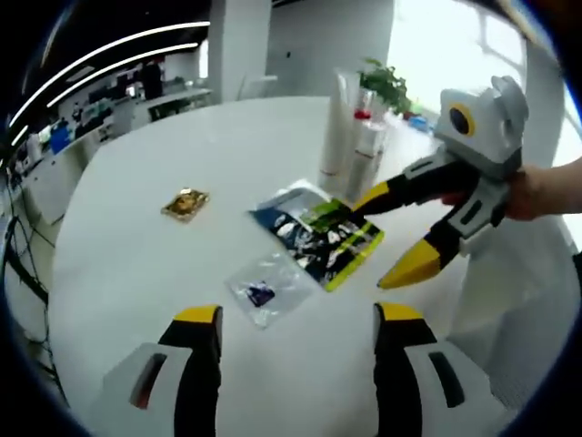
camera proximity the spot at pixel (143,132) vs the spot at pixel (449,277): The spot at pixel (449,277)
the spot at pixel (220,243) vs the spot at pixel (171,158) farther: The spot at pixel (171,158)
the spot at pixel (257,218) distance from viewpoint: 24.7 centimeters
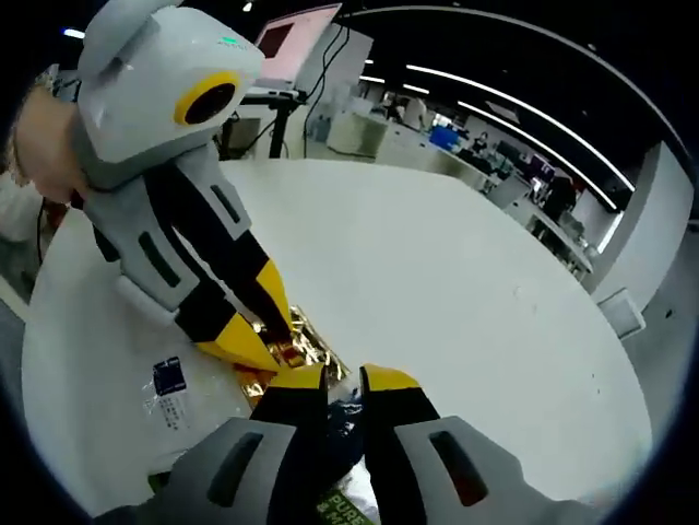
camera proximity the spot at pixel (430,159) vs the spot at pixel (358,353): The spot at pixel (358,353)
the spot at pixel (524,323) vs the spot at pixel (198,388) farther: The spot at pixel (524,323)
the spot at pixel (399,434) distance from viewpoint: 5.1 centimeters
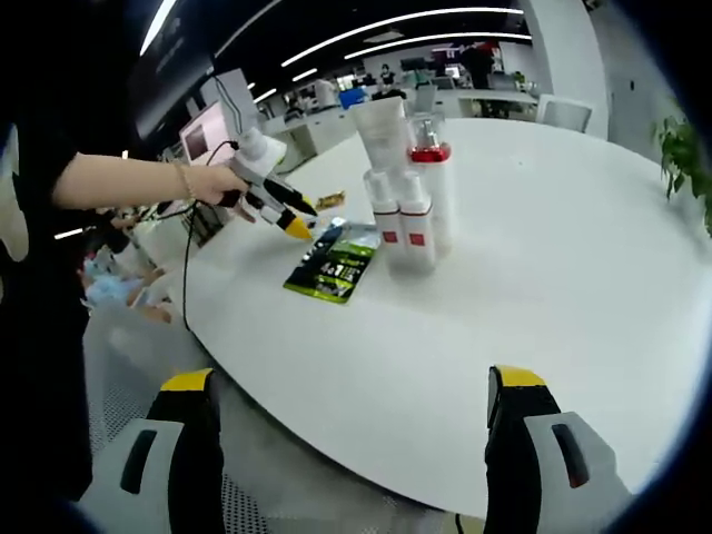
camera proximity the spot at pixel (158,197) vs the spot at pixel (241,225): The spot at pixel (158,197)
the spot at pixel (313,161) vs the spot at pixel (209,282) farther: The spot at pixel (313,161)
the spot at pixel (230,367) distance from viewpoint: 24.6 centimeters
